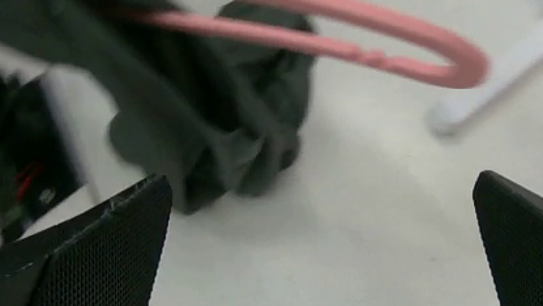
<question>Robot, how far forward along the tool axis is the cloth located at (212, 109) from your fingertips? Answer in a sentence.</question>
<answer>Moving straight along its axis, the tool tip reaches the level of the cloth located at (212, 109) after 0.182 m.</answer>
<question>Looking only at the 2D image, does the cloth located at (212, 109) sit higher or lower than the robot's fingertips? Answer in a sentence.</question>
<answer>The cloth located at (212, 109) is higher in the 2D image.</answer>
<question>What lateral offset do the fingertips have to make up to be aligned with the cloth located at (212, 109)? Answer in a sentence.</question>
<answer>I need to move sideways to line up with the cloth located at (212, 109), and the move is 0.093 m to the left.</answer>
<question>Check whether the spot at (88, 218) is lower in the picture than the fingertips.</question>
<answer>Yes.</answer>
